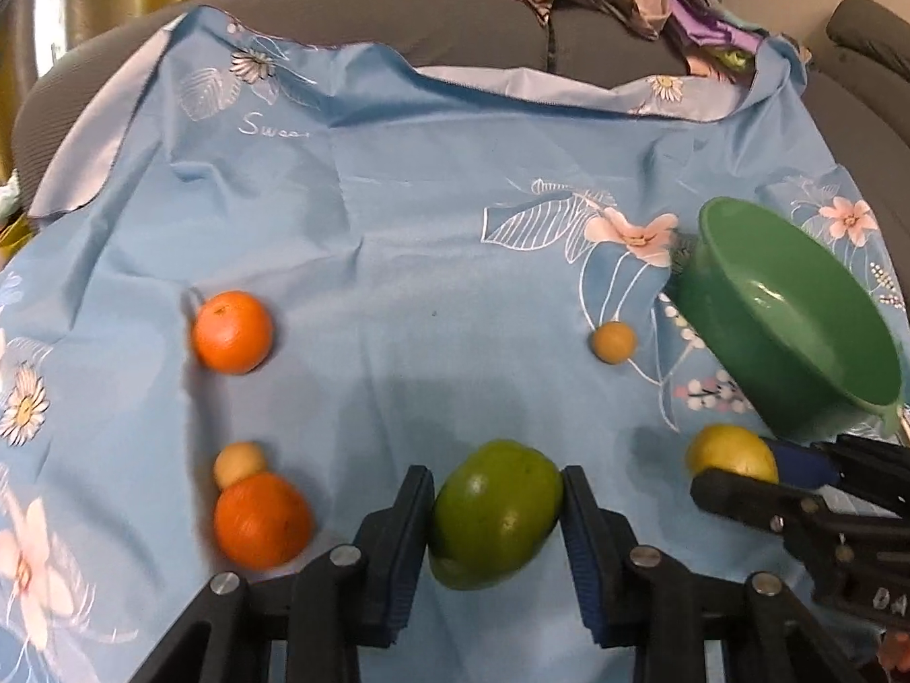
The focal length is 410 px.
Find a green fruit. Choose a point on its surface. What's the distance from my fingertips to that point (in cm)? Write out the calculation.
Where the fingertips would meet: at (500, 481), depth ≈ 13.1 cm
Green fruit: at (495, 527), depth ≈ 9.4 cm
Ahead = object depth − fingertip depth = 9.4 − 13.1 = -3.7 cm
Right of the fingertips ≈ -0.1 cm
Down from the fingertips ≈ 0.2 cm
Straight-line distance = √(ahead² + right² + down²) = √((-3.7)² + (-0.1)² + 0.2²) = 3.7 cm
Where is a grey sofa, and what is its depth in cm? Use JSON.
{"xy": [473, 21], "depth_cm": 38.7}
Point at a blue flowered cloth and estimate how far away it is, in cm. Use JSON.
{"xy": [399, 236], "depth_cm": 24.2}
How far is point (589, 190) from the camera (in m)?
0.355
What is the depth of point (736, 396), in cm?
20.9
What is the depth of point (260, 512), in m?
0.129
